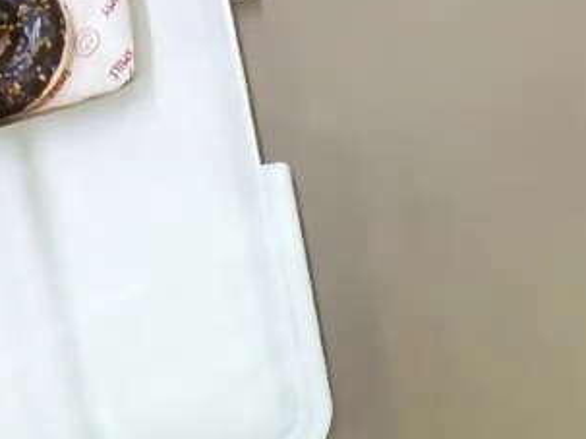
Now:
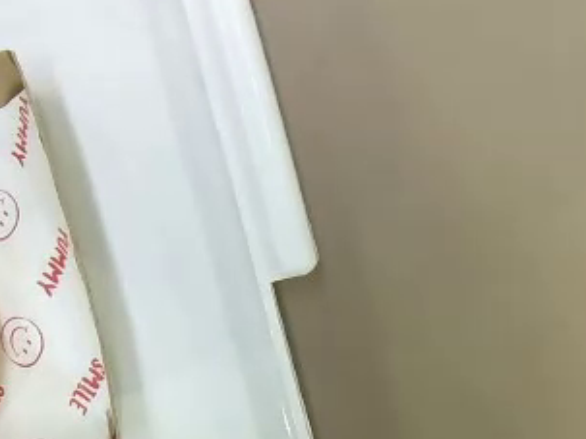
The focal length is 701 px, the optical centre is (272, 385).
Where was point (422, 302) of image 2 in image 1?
[316, 26]
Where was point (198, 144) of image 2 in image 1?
out of view
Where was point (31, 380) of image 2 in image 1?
[88, 64]
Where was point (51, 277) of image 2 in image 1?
[109, 7]
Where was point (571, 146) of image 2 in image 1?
out of view
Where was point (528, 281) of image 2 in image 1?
[379, 17]
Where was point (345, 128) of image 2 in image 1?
out of view
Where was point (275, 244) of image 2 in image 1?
out of view
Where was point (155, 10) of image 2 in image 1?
out of view
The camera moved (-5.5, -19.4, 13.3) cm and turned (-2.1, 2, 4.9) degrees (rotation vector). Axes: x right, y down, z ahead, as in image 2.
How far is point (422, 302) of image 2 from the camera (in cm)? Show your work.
In image 1: (316, 26)
Lens distortion: too large to triangulate
Depth by eye: about 22.7 cm
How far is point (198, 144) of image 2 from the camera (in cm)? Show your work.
In image 1: out of view, so can't triangulate
Depth by eye: about 20.7 cm
